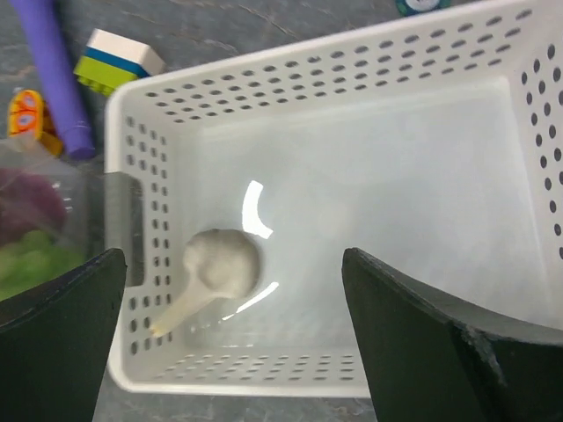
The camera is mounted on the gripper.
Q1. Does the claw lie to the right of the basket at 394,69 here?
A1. No

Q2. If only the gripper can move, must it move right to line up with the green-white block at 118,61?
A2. No

